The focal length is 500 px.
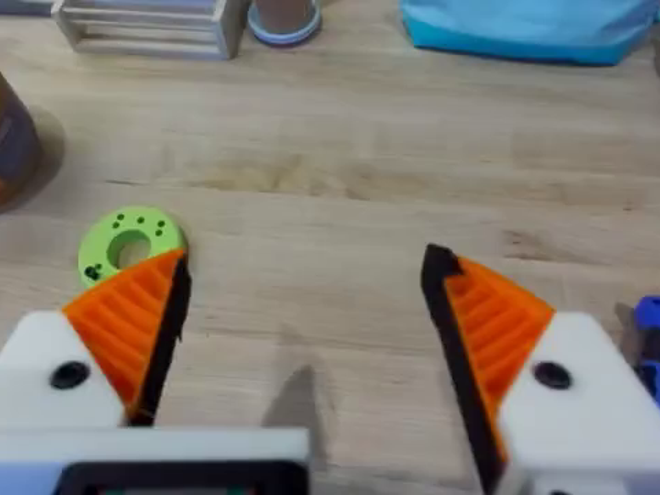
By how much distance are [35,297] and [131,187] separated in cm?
12.8

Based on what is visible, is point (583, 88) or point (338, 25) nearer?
point (583, 88)

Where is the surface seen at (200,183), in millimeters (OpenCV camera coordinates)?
(-122, -60, 466)

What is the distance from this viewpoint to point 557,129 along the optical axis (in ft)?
1.596

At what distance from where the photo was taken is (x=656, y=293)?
0.415m

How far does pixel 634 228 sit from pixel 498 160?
4.92 inches

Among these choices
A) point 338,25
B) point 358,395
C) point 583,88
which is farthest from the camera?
point 338,25

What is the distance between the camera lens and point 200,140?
48.8cm

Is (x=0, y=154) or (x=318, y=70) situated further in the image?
(x=318, y=70)

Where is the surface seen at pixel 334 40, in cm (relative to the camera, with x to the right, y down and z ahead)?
(0.5, -22.5, 54.4)

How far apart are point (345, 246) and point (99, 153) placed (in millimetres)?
263

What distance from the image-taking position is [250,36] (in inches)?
21.65

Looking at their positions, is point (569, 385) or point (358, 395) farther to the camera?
point (358, 395)

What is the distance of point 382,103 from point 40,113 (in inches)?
13.99

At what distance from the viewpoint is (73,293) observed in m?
0.420

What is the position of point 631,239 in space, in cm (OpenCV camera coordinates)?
(25.1, -0.7, 43.6)

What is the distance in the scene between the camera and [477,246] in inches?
17.07

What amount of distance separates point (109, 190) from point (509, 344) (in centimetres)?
40.6

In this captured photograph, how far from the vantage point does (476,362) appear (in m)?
0.168

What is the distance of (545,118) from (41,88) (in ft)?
1.703

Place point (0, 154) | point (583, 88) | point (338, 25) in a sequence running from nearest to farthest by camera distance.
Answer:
point (0, 154), point (583, 88), point (338, 25)

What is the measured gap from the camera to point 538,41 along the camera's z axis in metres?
0.497

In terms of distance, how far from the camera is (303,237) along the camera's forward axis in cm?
44.0
